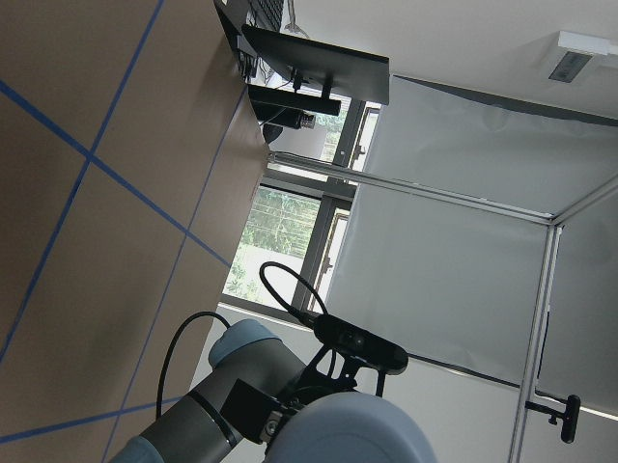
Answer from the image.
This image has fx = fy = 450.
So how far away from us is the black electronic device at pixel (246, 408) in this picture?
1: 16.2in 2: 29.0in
1: 16.2in
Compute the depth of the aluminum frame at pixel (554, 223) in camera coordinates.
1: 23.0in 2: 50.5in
2: 50.5in
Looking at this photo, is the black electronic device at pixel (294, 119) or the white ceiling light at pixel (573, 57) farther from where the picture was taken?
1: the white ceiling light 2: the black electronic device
1: the white ceiling light
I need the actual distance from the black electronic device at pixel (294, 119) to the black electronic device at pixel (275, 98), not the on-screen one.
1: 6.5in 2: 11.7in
1: 6.5in
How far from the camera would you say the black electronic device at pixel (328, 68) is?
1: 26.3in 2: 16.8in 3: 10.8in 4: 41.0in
4: 41.0in
